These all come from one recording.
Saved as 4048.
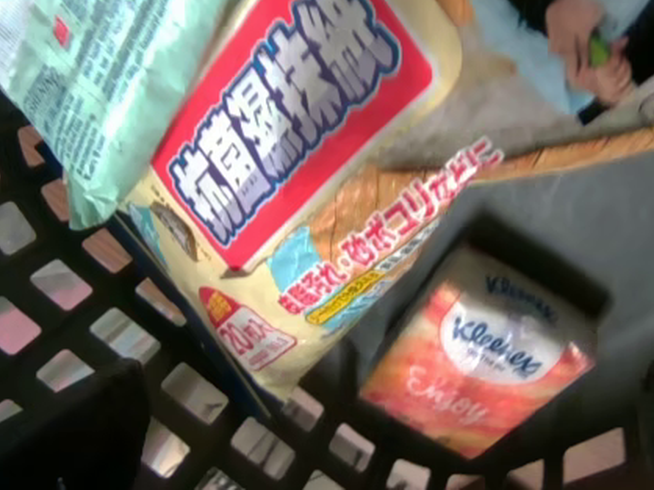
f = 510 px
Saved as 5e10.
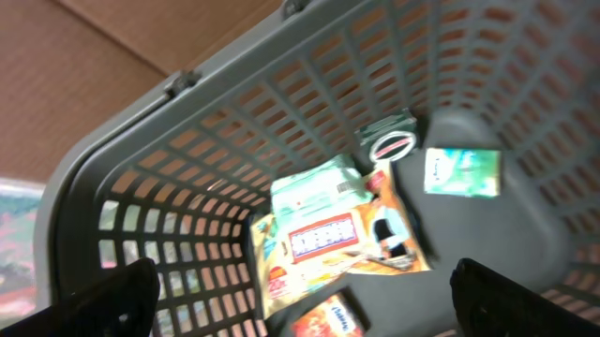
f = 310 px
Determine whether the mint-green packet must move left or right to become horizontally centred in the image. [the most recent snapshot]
left

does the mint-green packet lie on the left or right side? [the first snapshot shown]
left

